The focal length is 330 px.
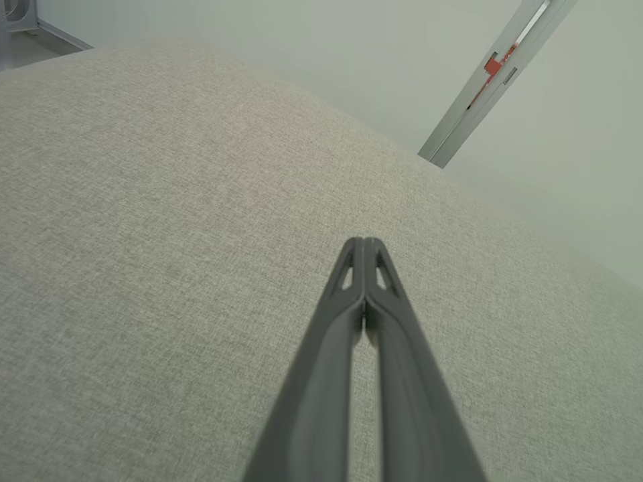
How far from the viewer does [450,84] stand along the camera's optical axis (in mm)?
635

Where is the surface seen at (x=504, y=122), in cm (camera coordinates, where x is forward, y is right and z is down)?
(64.7, 38.8, -25.2)

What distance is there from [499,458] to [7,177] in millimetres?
325

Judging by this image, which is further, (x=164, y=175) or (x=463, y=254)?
(x=463, y=254)

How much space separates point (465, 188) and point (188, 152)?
13.10 inches

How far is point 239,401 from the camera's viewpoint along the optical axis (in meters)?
0.161

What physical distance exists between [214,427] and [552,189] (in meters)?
0.823

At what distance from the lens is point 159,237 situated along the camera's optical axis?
196 millimetres

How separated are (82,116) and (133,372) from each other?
7.54 inches

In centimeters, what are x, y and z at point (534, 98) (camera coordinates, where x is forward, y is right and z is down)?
(60.2, 42.6, -28.8)

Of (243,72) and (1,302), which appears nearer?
(1,302)

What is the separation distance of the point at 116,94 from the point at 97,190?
4.66 inches

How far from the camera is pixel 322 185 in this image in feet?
0.923

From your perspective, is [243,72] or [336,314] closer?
[336,314]

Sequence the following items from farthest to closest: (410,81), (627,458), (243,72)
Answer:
(410,81) > (243,72) > (627,458)

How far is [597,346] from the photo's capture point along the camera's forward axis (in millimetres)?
286

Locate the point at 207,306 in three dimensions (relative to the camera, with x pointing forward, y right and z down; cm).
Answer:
(18.1, -6.0, 3.5)

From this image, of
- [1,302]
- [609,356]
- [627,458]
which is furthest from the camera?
[609,356]

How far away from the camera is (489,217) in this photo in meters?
0.378

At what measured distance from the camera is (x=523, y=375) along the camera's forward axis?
22.8 centimetres

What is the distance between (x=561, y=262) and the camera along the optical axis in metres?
0.377

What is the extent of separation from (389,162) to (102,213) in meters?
0.276

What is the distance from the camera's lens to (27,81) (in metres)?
0.253
